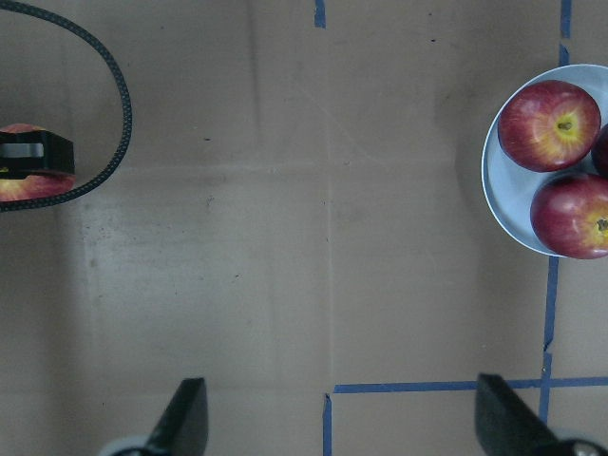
My fingers reach the smooth round apple @ 549,123 once I move 19 cm right, 12 cm up and 22 cm forward.
